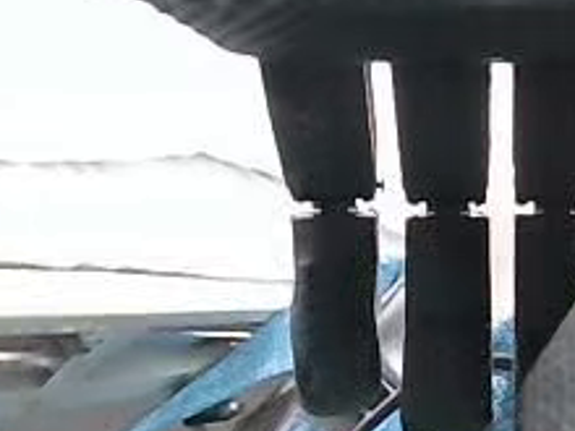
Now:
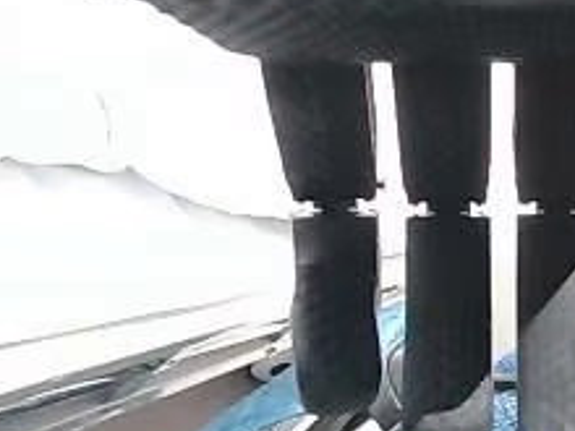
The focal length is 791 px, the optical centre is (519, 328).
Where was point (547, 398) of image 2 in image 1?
moved
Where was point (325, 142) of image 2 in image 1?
on the gripper
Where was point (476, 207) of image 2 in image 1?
moved
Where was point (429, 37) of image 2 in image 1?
on the gripper
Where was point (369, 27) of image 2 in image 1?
on the gripper
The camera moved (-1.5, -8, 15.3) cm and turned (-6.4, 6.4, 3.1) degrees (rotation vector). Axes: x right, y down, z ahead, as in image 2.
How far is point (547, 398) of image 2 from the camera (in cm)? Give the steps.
In image 1: it moved, so can't triangulate
Estimated depth ≈ 12.2 cm
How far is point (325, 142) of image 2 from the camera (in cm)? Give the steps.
In image 1: it moves with the camera, so can't triangulate
Estimated depth ≈ 11.7 cm
